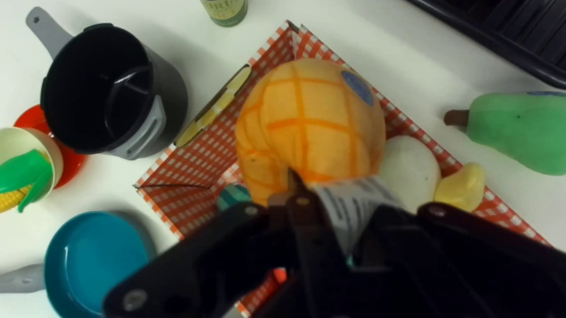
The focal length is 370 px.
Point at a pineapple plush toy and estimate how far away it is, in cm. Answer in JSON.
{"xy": [317, 124], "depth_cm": 13.7}
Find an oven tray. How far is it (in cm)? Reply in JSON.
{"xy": [472, 28], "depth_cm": 32.3}
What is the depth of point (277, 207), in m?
0.132
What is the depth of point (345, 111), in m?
0.141
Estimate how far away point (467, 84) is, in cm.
34.2
